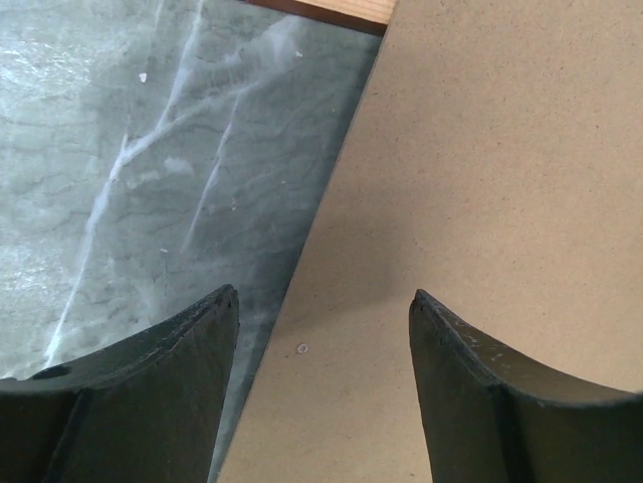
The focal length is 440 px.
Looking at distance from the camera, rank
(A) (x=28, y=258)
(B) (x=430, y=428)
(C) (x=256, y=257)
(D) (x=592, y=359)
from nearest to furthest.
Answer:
(B) (x=430, y=428)
(A) (x=28, y=258)
(C) (x=256, y=257)
(D) (x=592, y=359)

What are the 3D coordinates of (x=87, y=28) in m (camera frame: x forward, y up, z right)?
(0.131, 0.063, -0.069)

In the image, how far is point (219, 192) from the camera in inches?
6.23

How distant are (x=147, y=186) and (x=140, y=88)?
1.24 inches

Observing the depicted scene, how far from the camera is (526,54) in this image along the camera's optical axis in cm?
16.6

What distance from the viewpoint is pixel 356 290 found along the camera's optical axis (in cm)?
18.0

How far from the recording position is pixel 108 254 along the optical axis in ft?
0.497

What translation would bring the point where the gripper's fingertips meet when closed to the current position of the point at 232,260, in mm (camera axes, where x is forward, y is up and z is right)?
(18, 11, -35)

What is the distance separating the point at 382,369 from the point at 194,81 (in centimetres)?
14.3

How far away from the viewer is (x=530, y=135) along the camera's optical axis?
0.179 m

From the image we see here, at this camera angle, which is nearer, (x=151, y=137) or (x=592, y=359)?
(x=151, y=137)

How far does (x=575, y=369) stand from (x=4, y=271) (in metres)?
0.281

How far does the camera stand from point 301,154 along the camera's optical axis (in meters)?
0.164

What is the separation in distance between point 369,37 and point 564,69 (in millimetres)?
83

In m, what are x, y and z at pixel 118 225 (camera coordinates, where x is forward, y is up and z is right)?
(0.150, 0.005, -0.069)

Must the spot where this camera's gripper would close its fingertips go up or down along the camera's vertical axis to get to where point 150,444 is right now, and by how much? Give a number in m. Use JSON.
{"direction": "down", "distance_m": 0.019}

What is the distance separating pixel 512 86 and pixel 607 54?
50 mm

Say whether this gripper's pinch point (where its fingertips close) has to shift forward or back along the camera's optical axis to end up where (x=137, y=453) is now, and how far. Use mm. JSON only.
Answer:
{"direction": "back", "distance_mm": 74}

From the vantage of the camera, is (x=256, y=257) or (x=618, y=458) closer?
(x=618, y=458)

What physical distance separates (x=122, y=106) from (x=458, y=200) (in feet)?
0.425

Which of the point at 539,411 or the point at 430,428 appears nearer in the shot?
the point at 539,411

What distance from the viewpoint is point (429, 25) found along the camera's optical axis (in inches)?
5.93

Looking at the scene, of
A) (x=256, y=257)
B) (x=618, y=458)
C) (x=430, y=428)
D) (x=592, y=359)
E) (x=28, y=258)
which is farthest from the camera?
(x=592, y=359)

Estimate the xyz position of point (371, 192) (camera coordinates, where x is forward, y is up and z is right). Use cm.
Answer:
(16.7, 1.9, 1.9)

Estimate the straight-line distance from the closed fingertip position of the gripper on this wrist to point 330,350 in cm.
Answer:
4.7

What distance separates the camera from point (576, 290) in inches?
8.78

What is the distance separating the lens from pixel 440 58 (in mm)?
156
